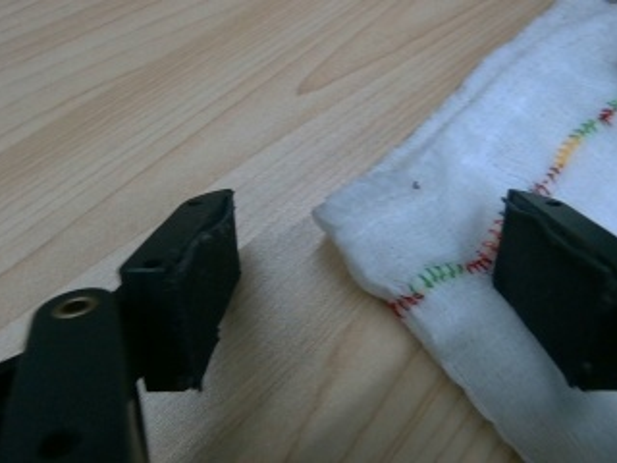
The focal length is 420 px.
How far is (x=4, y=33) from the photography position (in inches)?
5.66

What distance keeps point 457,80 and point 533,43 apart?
0.081 feet

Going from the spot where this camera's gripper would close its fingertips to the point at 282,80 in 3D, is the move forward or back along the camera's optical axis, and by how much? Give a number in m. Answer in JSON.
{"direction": "forward", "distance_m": 0.023}

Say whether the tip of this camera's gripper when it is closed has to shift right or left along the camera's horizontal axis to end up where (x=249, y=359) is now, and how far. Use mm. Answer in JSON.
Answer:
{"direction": "left", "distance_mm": 32}

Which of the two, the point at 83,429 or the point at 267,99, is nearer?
the point at 83,429

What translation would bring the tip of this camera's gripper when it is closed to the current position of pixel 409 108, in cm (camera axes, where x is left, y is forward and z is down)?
(-1.3, 1.7, -4.0)

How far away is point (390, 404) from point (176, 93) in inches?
4.24

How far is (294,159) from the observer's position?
0.121 metres

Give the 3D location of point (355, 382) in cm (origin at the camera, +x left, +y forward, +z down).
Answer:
(-1.1, 9.5, 3.4)

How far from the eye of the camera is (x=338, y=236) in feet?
0.301

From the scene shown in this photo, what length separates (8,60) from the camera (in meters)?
0.138

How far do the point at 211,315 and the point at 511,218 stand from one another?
0.206 feet

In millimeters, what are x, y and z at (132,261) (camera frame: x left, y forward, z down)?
(28, 68, 5)

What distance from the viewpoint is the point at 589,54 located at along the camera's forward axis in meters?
0.118

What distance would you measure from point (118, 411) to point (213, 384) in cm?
4.7

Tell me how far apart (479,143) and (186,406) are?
93 millimetres

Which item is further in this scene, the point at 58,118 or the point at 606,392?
the point at 58,118

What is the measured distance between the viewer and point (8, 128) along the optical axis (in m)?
0.127

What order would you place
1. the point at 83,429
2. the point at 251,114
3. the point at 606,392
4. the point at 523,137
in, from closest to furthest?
the point at 83,429 → the point at 606,392 → the point at 523,137 → the point at 251,114

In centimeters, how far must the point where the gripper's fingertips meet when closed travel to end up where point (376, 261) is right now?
2.1

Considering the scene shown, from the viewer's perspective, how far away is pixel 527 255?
7.9cm

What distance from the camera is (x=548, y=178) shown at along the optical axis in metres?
0.100

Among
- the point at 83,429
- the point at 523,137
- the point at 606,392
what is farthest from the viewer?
the point at 523,137

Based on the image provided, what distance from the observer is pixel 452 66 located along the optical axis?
13.5 cm

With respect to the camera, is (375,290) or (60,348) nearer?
(60,348)

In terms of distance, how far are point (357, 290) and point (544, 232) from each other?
44 millimetres

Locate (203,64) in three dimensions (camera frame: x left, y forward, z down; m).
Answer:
(0.033, 0.137, -0.054)
